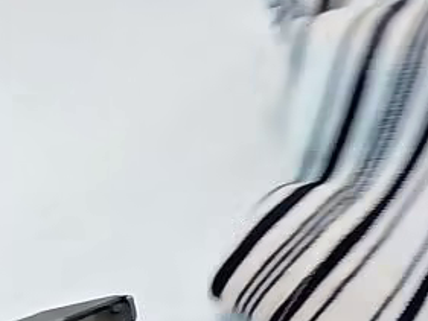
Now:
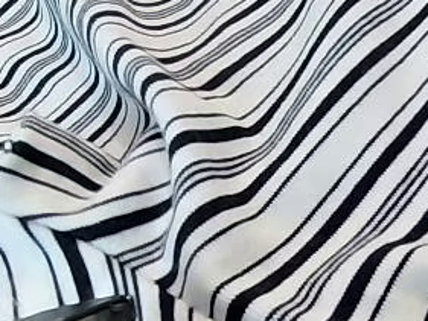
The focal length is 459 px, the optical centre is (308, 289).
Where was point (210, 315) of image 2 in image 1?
moved
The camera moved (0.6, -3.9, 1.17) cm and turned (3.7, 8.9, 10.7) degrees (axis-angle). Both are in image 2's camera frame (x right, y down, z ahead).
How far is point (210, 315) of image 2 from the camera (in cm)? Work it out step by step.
Match in image 1: it moved, so can't triangulate
Depth by eye ≈ 10.9 cm
